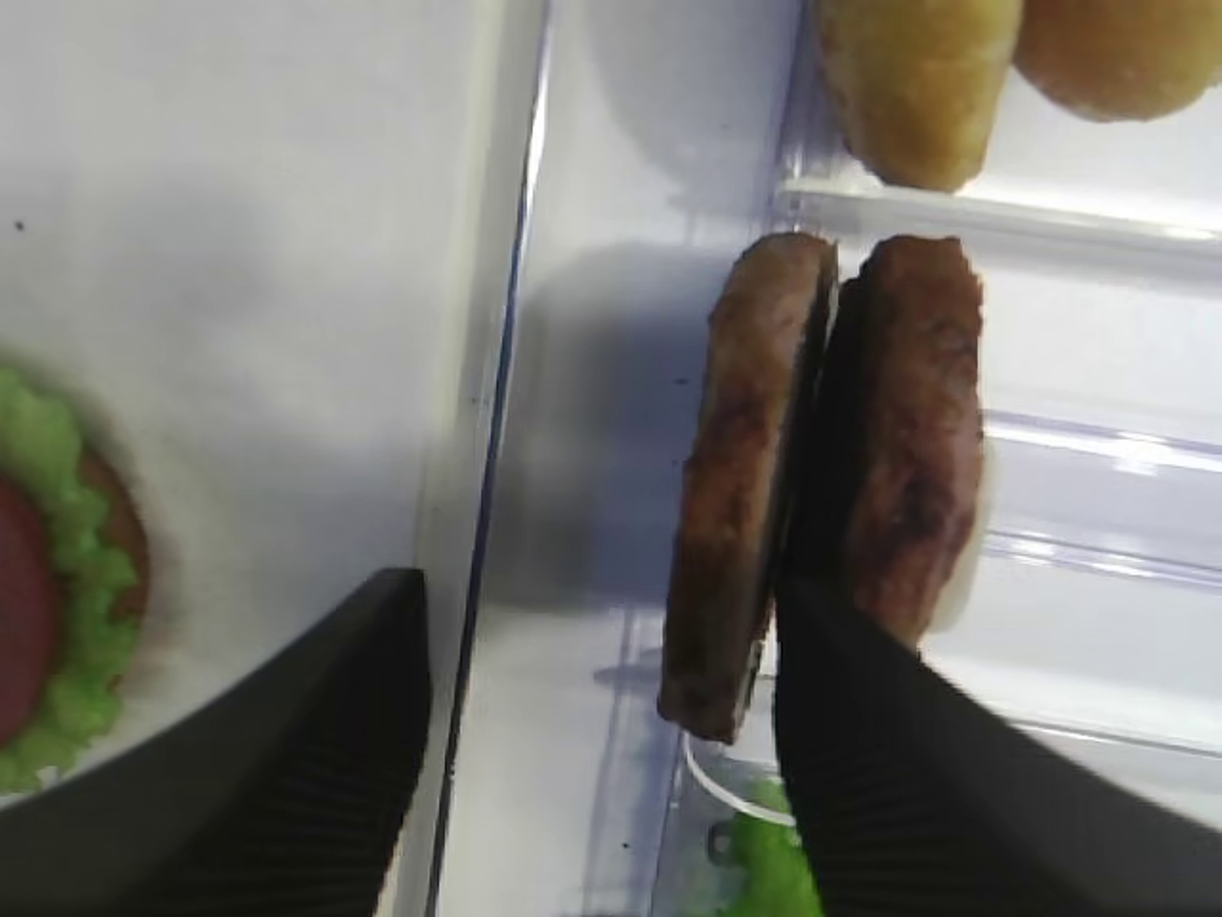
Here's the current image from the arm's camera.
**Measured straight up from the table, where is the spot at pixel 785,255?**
74 mm

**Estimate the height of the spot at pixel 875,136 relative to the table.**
70 mm

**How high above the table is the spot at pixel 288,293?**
0 mm

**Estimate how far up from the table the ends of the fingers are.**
105 mm

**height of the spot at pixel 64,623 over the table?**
24 mm

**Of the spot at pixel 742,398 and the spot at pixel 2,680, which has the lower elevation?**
The spot at pixel 2,680

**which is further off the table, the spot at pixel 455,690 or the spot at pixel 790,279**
The spot at pixel 790,279

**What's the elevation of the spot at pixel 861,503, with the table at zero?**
90 mm

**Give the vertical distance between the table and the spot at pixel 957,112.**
79 mm

